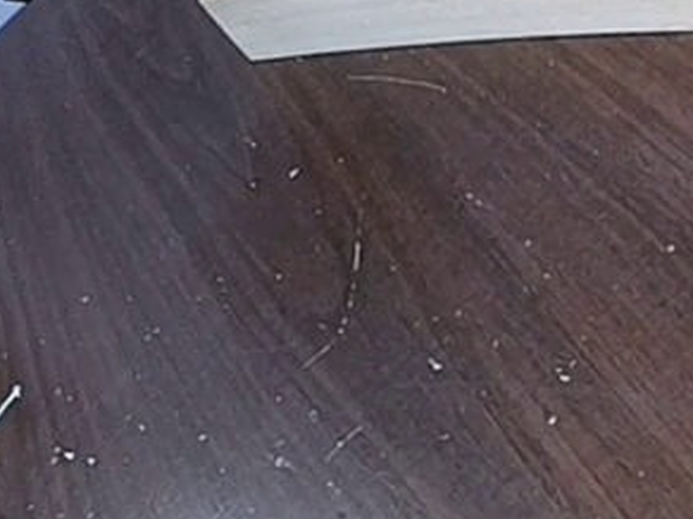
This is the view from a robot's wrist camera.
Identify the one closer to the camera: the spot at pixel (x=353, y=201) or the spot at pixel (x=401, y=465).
The spot at pixel (x=401, y=465).
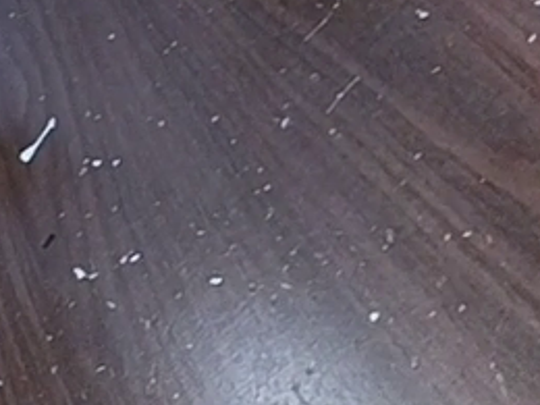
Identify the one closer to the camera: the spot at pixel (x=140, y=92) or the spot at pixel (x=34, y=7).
The spot at pixel (x=140, y=92).
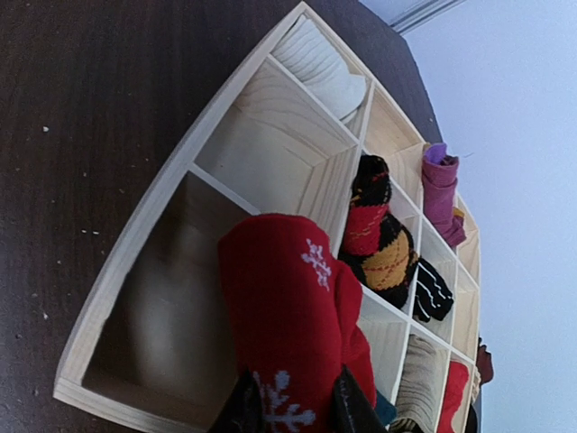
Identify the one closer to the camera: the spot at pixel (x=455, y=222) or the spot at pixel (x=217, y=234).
The spot at pixel (x=217, y=234).
